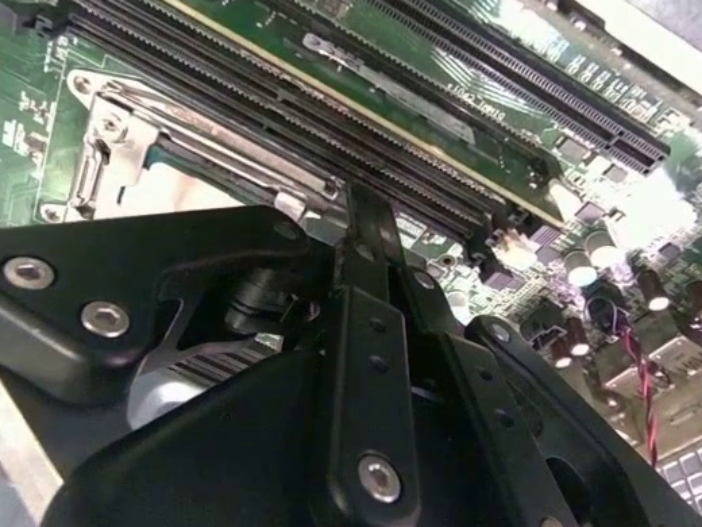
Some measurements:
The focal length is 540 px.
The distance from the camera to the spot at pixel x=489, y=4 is 0.130 meters.
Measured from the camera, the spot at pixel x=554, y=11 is 0.130 meters away.
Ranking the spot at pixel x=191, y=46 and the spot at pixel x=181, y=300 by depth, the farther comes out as the spot at pixel x=191, y=46.
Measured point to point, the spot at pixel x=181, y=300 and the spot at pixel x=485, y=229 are 0.103 meters apart.
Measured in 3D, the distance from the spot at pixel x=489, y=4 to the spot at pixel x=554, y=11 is 0.016 meters.
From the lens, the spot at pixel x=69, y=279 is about 0.072 meters away.
